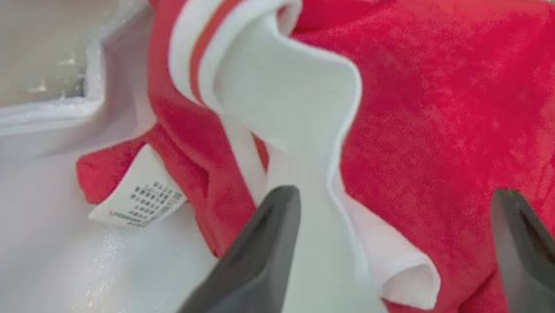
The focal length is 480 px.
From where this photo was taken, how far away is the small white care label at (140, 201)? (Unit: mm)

197 millimeters, roughly.

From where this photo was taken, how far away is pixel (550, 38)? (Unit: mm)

171 millimeters, roughly.

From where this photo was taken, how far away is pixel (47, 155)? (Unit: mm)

180 millimeters, roughly.

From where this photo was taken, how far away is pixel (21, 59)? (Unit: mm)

157 millimeters, roughly.

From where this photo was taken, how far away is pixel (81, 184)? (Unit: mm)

185 millimeters, roughly.

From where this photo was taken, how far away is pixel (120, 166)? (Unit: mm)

185 millimeters, roughly.

